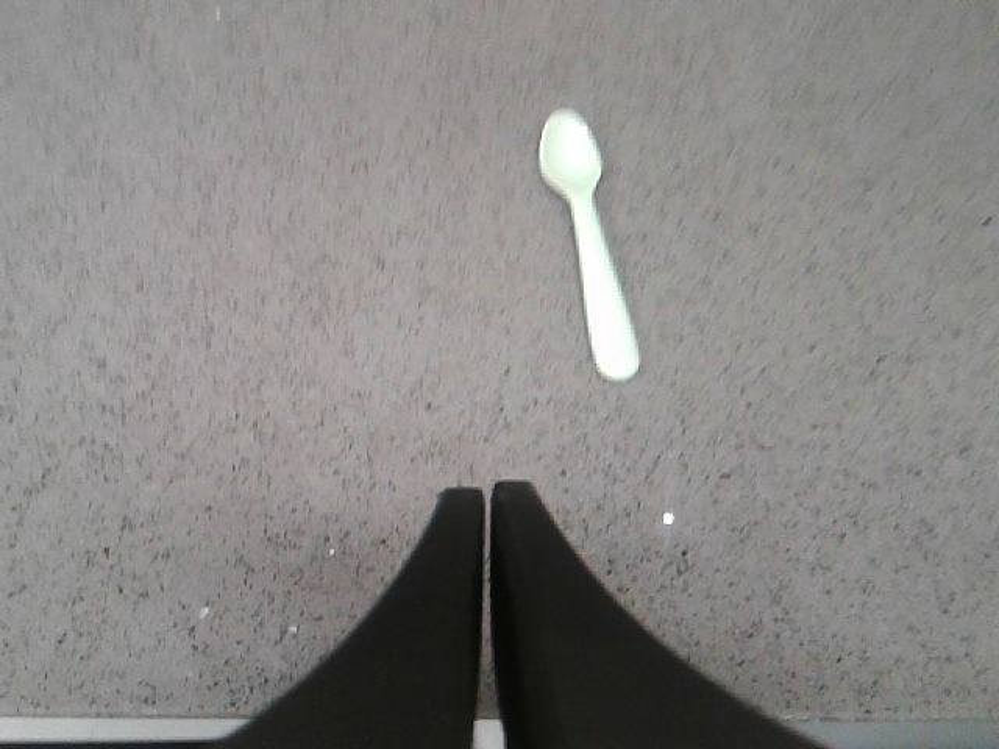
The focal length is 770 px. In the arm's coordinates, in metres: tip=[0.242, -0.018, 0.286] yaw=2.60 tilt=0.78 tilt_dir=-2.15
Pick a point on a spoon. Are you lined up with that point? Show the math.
Spoon: at (589, 237)
Where the gripper would land if it went straight down: (452, 619)
Error right in the picture ≈ 0.065 m
Error up in the picture ≈ 0.180 m
Picture right, in the arm's axes = (cos(yaw), sin(yaw)) = (cos(2.60), sin(2.60)) = (-0.857, 0.516)
Picture up, in the arm's axes = (-sin(yaw), cos(yaw)) = (-0.516, -0.857)
Move = error right × picture right + error up × picture up = 0.065 × (-0.857, 0.516) + 0.180 × (-0.516, -0.857) = (-0.149, -0.121) m
New position = tip + move = (0.242, -0.018) + (-0.149, -0.121) = (0.093, -0.139) m
Length of the move = √((-0.149)² + (-0.121)²) = 0.192 m
Lined up (within 0.02 m)? 0.192 ≥ 0.02, so no
